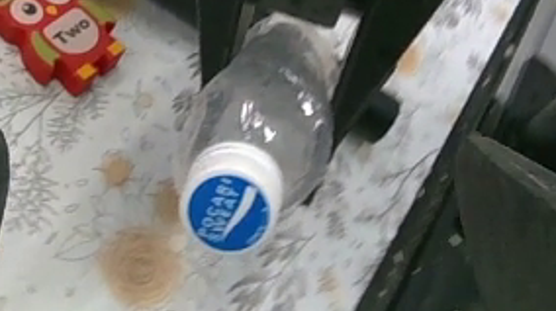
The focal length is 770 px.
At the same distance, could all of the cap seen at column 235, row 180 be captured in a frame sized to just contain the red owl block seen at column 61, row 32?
yes
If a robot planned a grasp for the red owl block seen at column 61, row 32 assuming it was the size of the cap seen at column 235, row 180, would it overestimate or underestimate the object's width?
underestimate
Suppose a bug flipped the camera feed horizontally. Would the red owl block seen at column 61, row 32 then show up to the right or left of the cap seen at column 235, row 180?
right
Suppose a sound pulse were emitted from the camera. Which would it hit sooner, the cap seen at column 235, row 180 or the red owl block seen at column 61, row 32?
the cap
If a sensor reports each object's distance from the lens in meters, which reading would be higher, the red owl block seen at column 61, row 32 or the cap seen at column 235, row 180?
the red owl block
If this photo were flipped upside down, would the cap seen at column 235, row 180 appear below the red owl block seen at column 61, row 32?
no
